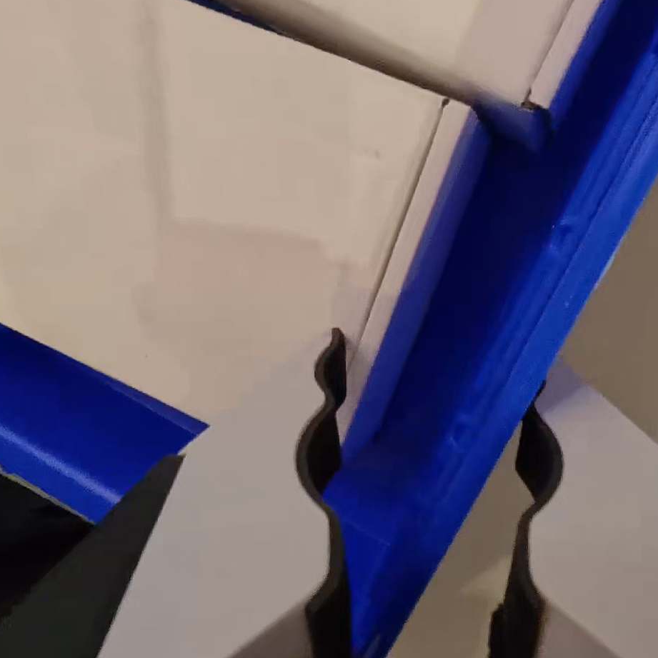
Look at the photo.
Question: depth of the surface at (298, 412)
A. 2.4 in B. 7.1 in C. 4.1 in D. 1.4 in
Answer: C

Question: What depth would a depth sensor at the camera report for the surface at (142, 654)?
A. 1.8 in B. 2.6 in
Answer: B

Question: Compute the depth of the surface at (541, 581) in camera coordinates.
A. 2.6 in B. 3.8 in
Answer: A

